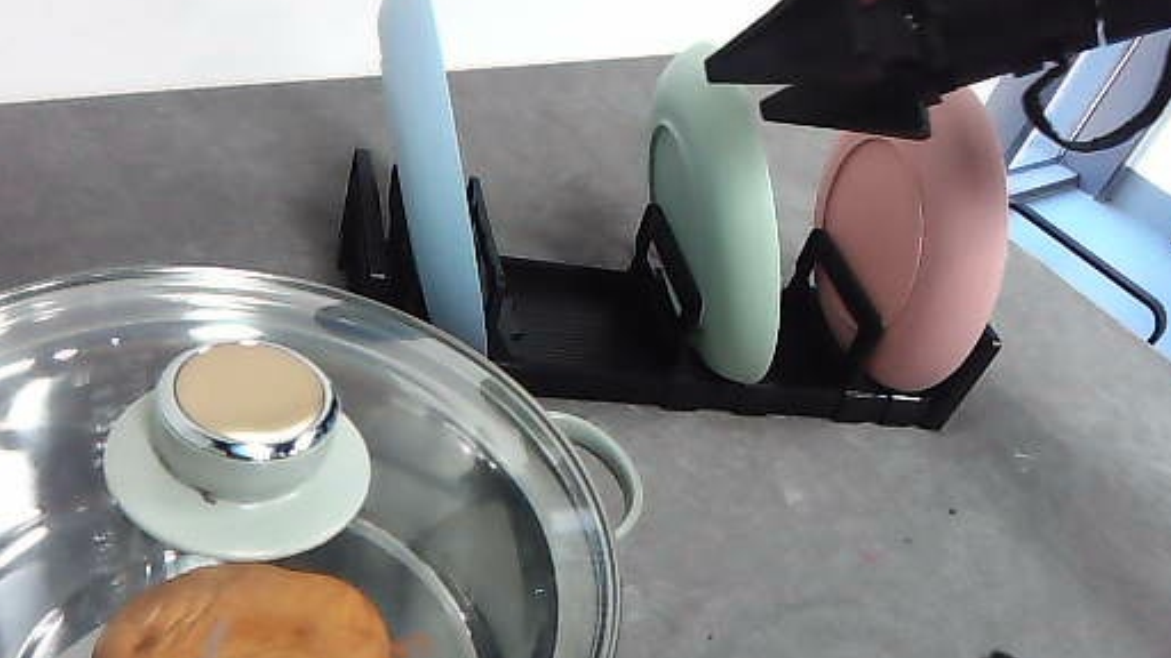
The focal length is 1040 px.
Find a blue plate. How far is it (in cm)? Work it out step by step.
Position in the image: (412, 71)
Opposite edges: (402, 171), (460, 160)
Span in pixels = √((460 - 402)² + (171 - 160)²) = 59 px
Actual span ≈ 2.8 cm
Depth = focal length × actual span / span in pixels = 1040 × 2.8 / 59 = 49.4 cm
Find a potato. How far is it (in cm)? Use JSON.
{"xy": [296, 643], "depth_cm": 34.1}
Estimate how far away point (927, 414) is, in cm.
71.2
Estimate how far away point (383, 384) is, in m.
0.404
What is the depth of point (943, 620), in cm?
59.1
